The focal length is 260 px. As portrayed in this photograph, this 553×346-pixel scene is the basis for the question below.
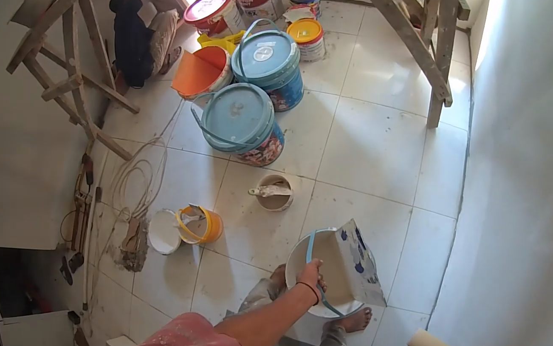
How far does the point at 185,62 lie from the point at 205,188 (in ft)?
2.375

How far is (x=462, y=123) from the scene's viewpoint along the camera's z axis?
1223 mm

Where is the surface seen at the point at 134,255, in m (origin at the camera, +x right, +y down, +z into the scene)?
(-1.009, 0.524, 1.560)

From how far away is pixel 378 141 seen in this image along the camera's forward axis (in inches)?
50.56

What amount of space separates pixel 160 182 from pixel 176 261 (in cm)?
52.9

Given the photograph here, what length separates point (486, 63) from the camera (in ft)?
3.308

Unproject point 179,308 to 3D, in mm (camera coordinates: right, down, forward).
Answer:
(-642, 811, 1403)

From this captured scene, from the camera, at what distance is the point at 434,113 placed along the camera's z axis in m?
1.107

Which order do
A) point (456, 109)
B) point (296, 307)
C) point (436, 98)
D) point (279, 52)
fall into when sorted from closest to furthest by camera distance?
1. point (296, 307)
2. point (436, 98)
3. point (279, 52)
4. point (456, 109)

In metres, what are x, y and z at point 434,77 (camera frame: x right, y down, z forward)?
(0.613, -0.414, 0.868)

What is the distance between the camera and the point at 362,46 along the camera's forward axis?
1.467 m

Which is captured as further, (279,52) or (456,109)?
(456,109)

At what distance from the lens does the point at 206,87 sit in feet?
3.929

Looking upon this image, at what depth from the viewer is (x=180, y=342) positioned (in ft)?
0.787

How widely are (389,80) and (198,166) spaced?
1.249 meters

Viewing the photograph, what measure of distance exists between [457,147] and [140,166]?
207.0 cm

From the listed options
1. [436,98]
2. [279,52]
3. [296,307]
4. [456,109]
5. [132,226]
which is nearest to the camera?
[296,307]

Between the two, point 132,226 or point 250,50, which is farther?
point 132,226

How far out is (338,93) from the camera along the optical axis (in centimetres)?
142.1

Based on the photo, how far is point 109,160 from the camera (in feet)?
6.281

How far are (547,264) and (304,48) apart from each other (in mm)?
1499

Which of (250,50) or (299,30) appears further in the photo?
(299,30)

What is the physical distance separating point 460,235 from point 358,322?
0.649 metres
